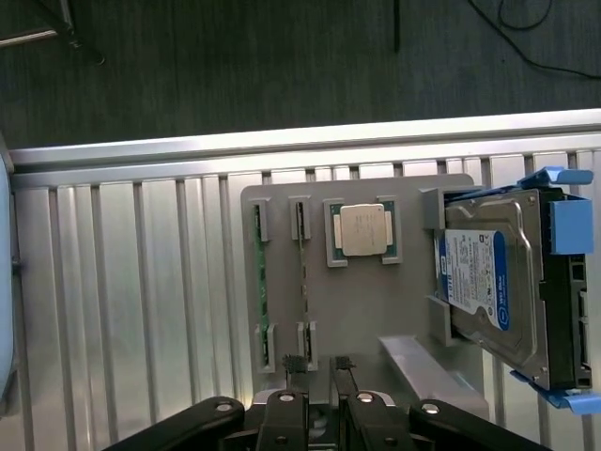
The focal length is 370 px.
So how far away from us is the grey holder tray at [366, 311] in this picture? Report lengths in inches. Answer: 12.9 inches.
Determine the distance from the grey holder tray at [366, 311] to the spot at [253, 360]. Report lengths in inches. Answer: 4.4 inches.
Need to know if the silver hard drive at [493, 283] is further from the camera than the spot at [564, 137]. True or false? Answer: False.
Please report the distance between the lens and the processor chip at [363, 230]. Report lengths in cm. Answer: 31.5 centimeters.
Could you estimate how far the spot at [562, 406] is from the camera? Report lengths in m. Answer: 0.179 meters.
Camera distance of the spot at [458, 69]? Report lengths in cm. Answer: 118.8 centimeters.
